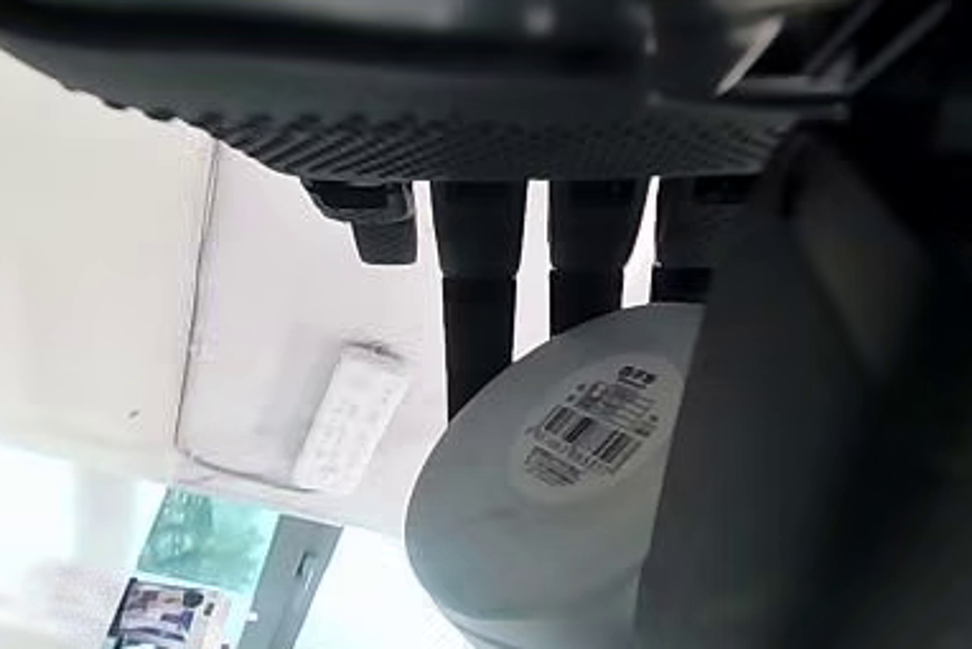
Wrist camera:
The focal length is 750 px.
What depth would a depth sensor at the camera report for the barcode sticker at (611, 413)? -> roughly 11.9 cm
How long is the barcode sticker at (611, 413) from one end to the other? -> roughly 3.2 cm
